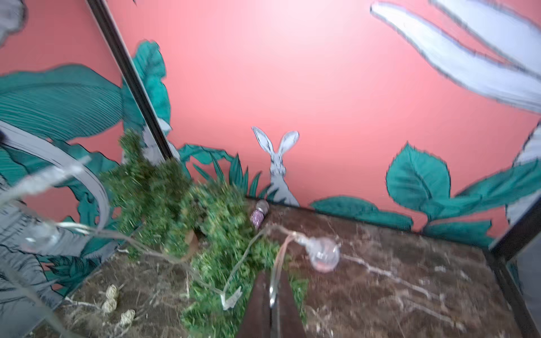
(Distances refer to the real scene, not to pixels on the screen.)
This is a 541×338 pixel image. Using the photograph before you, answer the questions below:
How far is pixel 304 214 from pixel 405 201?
0.320m

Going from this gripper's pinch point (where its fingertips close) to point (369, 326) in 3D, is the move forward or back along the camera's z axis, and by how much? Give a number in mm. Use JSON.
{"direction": "forward", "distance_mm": 335}

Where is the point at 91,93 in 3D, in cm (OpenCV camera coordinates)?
(-57.3, -24.2, 61.3)

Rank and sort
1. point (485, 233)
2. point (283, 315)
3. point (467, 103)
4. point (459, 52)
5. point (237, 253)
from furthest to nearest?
point (485, 233) > point (467, 103) > point (459, 52) > point (237, 253) > point (283, 315)

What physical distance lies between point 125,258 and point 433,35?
3.331 feet

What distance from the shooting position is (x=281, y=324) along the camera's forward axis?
0.062 metres

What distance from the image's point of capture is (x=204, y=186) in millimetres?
238

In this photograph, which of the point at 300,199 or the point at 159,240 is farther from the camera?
the point at 300,199

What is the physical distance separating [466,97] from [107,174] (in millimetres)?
806

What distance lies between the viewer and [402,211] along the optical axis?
2.000ft

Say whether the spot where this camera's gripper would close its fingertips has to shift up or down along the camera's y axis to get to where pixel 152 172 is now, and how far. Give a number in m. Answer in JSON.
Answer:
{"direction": "up", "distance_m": 0.053}

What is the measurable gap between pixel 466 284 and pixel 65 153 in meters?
1.156

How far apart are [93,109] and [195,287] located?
68.8 centimetres

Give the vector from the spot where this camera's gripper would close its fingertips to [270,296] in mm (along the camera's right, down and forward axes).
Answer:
(0, -2, -15)

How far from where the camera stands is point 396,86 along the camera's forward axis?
0.447 meters

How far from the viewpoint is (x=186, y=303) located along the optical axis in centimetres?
51.4

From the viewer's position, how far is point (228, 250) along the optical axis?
0.823 ft

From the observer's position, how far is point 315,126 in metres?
0.572

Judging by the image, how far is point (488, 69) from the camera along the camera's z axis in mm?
375

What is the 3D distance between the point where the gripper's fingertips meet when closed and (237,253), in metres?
0.167

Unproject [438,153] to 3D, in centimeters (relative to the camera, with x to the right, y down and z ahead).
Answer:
(43.8, -4.9, 48.5)

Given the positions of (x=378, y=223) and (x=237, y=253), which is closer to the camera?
(x=237, y=253)

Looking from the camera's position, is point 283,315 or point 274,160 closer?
point 283,315

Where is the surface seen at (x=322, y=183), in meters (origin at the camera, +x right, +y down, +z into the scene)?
(0.192, 0.034, 0.670)

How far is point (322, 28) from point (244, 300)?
537 millimetres

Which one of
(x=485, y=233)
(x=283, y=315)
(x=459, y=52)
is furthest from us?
(x=485, y=233)

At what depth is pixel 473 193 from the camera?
501 millimetres
